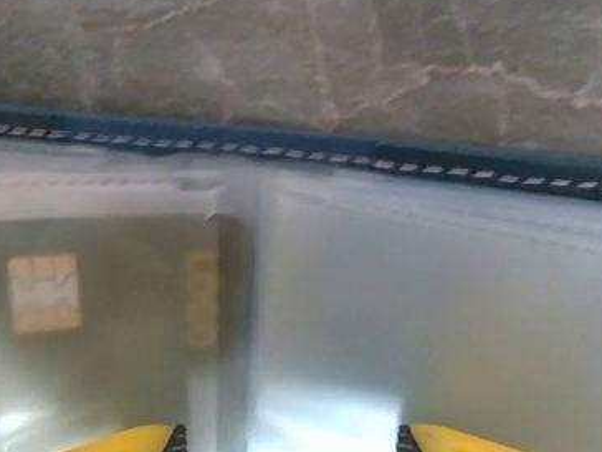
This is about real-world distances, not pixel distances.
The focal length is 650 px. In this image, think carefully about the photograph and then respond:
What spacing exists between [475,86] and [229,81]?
3.2 cm

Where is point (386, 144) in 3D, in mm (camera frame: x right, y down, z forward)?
(11, -11, 84)

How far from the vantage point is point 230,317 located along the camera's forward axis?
9.1 cm

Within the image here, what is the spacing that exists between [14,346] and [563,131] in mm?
78

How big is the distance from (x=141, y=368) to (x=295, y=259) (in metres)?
0.028

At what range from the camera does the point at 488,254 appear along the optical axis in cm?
8.4

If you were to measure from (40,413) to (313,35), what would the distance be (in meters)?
0.066

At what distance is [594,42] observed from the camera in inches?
2.93

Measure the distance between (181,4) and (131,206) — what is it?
1.07 inches

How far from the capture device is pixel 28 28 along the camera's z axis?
0.296 ft

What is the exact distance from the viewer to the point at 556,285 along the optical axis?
3.31 inches

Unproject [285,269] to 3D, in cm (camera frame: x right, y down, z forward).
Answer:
(-0.2, 0.6, 8.8)

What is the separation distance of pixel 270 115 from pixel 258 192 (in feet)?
0.035

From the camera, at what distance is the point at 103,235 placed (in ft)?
0.280

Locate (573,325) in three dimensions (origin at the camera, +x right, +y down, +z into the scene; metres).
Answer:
(0.035, 0.013, 0.085)

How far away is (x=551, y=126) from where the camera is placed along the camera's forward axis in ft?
0.258

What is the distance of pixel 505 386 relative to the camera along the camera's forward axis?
0.290 feet

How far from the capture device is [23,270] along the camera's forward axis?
0.282 feet
